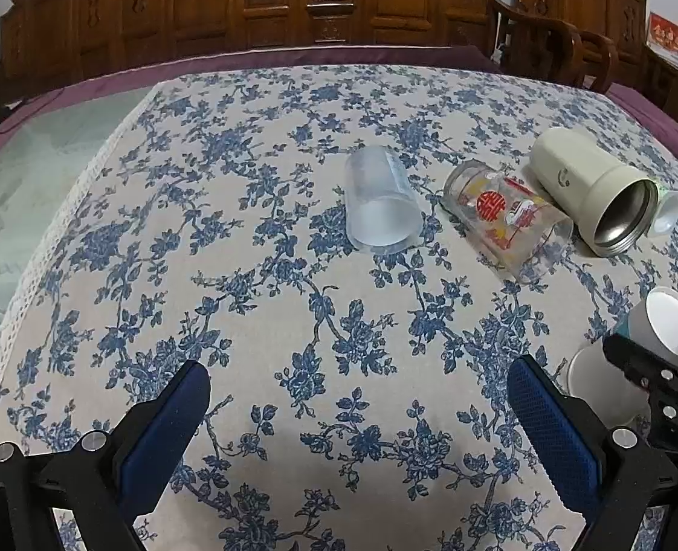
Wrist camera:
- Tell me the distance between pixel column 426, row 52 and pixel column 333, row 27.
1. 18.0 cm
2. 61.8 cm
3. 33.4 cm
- 3.
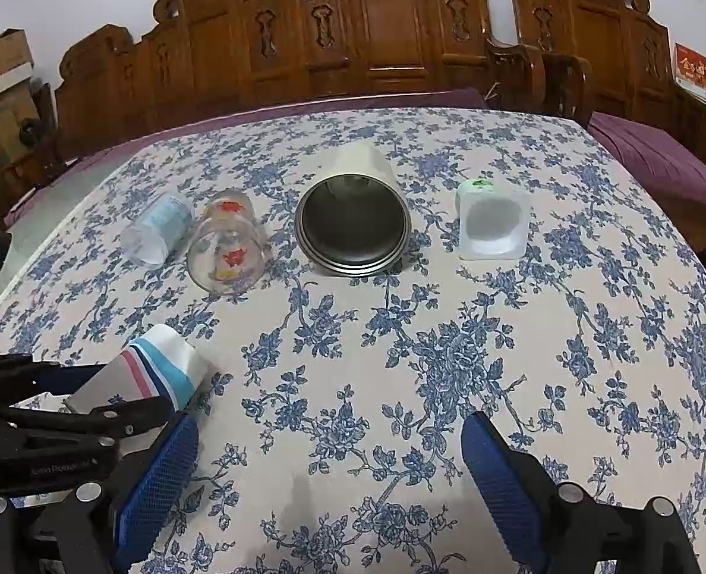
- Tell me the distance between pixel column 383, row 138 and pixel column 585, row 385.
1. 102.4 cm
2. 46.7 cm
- 2.
